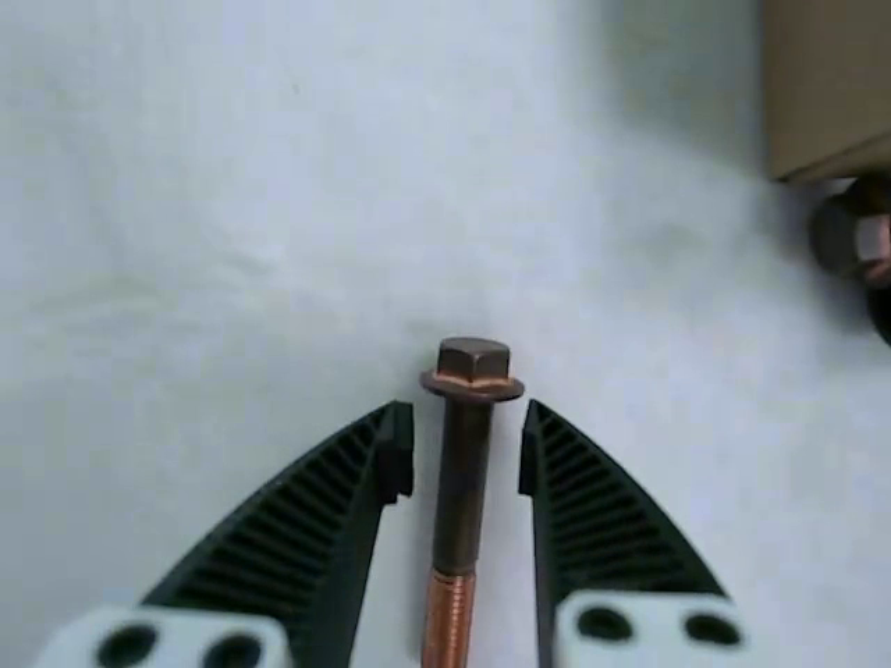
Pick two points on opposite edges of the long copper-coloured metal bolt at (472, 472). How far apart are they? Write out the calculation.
Physical span ≈ 6.2 cm
Edge pixels: (472, 338), (472, 614)
Span in the image = 614 - 338 = 276 px
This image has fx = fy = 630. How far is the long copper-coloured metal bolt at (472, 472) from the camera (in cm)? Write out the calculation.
Depth = focal length · physical span / span in the image = 630 · 6.2 / 276 = 14.2 cm
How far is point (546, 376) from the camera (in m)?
0.142
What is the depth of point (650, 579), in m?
0.083
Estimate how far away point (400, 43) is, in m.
0.140
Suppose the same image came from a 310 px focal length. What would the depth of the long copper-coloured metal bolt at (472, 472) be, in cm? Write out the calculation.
Depth = focal length · physical span / span in the image = 310 · 6.2 / 276 = 7.0 cm
